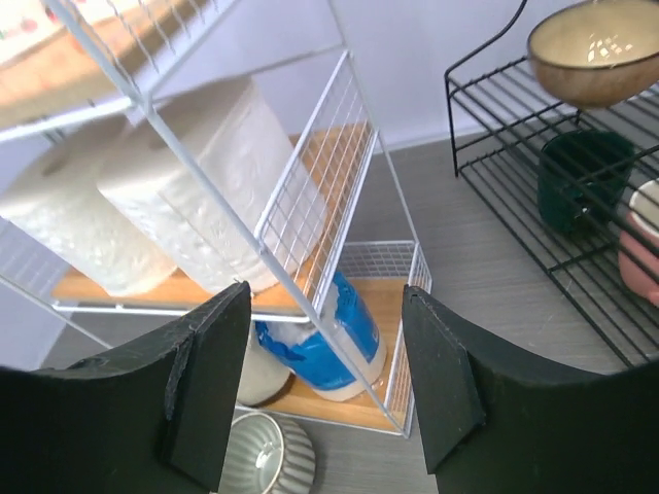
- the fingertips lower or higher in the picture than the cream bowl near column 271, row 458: Higher
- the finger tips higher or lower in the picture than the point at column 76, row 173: Lower
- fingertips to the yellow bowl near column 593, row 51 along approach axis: 34.3 cm
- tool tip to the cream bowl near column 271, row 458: 36.7 cm
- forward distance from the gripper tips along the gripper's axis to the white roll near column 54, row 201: 10.9 cm
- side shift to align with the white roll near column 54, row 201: Left by 18.1 cm
